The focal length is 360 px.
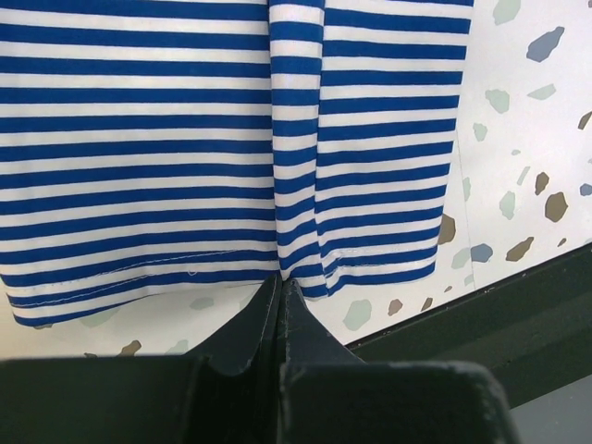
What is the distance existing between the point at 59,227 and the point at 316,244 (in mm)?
109

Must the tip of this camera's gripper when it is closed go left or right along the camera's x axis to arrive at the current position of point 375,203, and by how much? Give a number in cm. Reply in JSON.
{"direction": "right", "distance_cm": 4.3}

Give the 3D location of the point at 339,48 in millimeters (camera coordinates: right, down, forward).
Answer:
(15, -69, 140)

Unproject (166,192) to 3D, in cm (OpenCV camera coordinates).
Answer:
(-5.7, -1.4, 15.1)

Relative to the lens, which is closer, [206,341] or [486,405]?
[486,405]

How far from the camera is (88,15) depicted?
0.399ft

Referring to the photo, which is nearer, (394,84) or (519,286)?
(394,84)

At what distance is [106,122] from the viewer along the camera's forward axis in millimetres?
136

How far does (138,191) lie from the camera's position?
0.487ft

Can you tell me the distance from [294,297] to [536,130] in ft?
0.510

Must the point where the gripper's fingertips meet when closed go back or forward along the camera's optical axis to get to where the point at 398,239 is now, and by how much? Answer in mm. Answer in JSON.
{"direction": "forward", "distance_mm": 33}

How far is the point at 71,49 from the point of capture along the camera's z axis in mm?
125

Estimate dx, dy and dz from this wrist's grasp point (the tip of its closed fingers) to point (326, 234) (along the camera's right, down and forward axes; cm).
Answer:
(2.0, -2.0, 2.4)

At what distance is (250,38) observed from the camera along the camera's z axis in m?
0.134

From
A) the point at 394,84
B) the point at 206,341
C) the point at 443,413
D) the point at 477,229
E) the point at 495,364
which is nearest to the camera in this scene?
the point at 443,413

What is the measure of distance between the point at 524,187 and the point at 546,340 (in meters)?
0.116

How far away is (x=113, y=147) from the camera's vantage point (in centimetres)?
14.0

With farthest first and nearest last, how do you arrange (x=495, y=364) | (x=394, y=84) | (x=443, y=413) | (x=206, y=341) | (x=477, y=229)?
(x=495, y=364) > (x=477, y=229) > (x=394, y=84) > (x=206, y=341) > (x=443, y=413)

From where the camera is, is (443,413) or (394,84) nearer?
(443,413)

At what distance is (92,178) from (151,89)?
4.3cm

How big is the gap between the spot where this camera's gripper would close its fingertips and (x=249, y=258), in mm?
30

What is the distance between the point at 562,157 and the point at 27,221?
25.7cm

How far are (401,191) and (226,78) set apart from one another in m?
0.093

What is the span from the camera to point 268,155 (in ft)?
0.503

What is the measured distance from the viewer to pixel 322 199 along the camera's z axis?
165mm

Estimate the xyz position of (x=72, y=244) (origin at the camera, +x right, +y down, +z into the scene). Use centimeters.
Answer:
(-9.7, 0.8, 15.0)

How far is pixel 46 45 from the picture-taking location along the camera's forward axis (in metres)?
0.123
